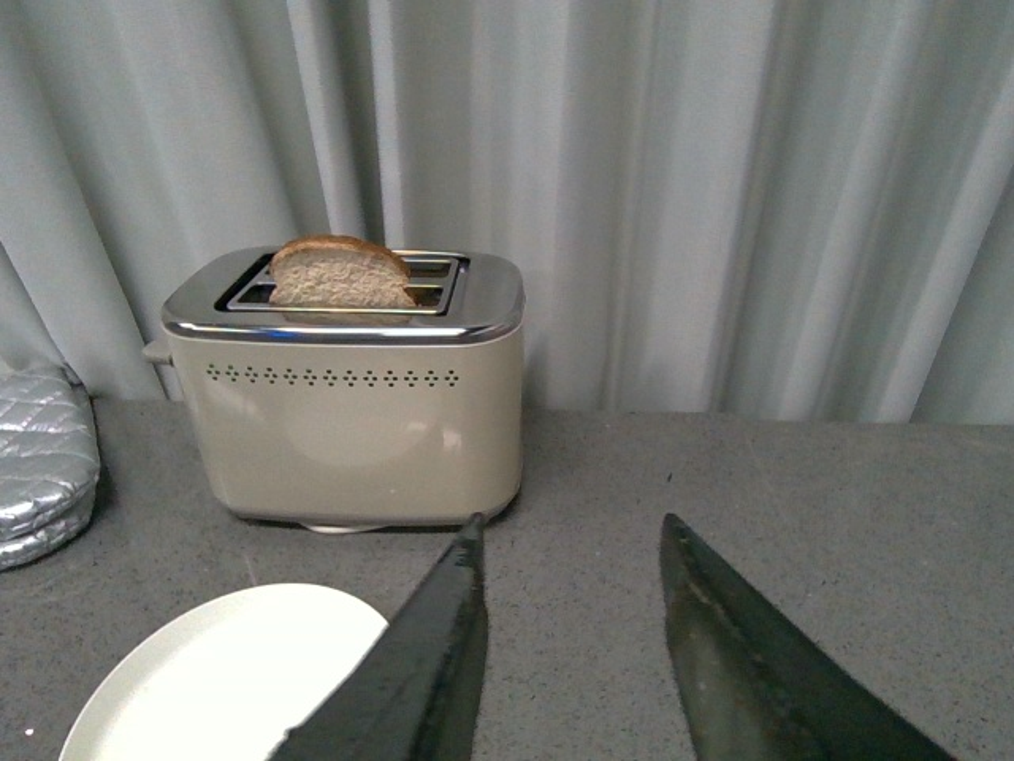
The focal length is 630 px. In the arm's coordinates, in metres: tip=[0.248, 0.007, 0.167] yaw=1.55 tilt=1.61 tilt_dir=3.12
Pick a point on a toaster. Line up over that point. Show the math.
Toaster: pixel (352, 405)
Where the gripper would land: below the picture
Offset right in the picture: about -0.117 m
Offset up in the picture: about 0.294 m
Picture right, in the arm's axes = (cos(yaw), sin(yaw)) = (cos(1.55), sin(1.55)) = (0.021, 1.000)
Picture up, in the arm's axes = (-sin(yaw), cos(yaw)) = (-1.000, 0.021)
Move = offset right * picture right + offset up * picture up = -0.117 * (0.021, 1.000) + 0.294 * (-1.000, 0.021) = (-0.296, -0.111) m
Goal = tip + move = (0.248, 0.007) + (-0.296, -0.111) = (-0.048, -0.104) m
Distance to move = sqrt((-0.296)^2 + (-0.111)^2) = 0.316 m
Lined up to begin with (within 0.02 m)? 0.316 >= 0.02, so no
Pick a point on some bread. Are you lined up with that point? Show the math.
Bread: pixel (339, 275)
Where the gripper would land: below the picture
Offset right in the picture: about -0.123 m
Offset up in the picture: about 0.325 m
Picture right, in the arm's axes = (cos(yaw), sin(yaw)) = (cos(1.55), sin(1.55)) = (0.021, 1.000)
Picture up, in the arm's axes = (-sin(yaw), cos(yaw)) = (-1.000, 0.021)
Move = offset right * picture right + offset up * picture up = -0.123 * (0.021, 1.000) + 0.325 * (-1.000, 0.021) = (-0.328, -0.116) m
Goal = tip + move = (0.248, 0.007) + (-0.328, -0.116) = (-0.080, -0.109) m
Distance to move = sqrt((-0.328)^2 + (-0.116)^2) = 0.348 m
Lined up (within 0.02 m)? 0.348 >= 0.02, so no
